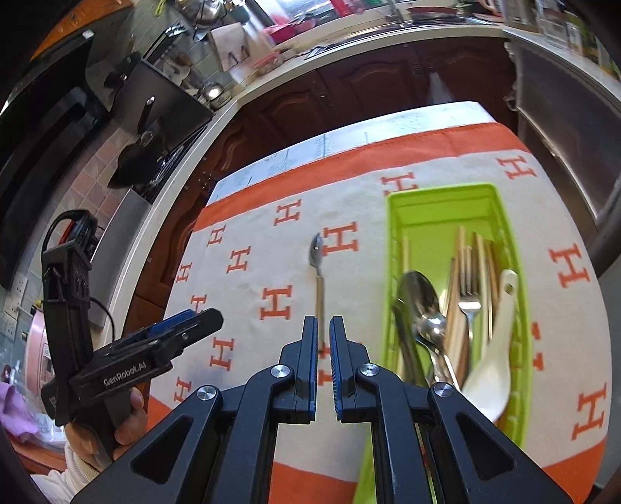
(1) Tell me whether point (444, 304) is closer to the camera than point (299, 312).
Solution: yes
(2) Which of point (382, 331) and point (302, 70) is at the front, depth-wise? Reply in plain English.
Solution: It's point (382, 331).
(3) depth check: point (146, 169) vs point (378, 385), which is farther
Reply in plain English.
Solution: It's point (146, 169).
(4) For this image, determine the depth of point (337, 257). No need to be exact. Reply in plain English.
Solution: 281 mm, roughly.
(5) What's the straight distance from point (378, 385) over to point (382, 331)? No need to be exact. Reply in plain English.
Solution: I get 150 mm.
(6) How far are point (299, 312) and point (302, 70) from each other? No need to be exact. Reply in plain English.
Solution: It's about 841 mm.
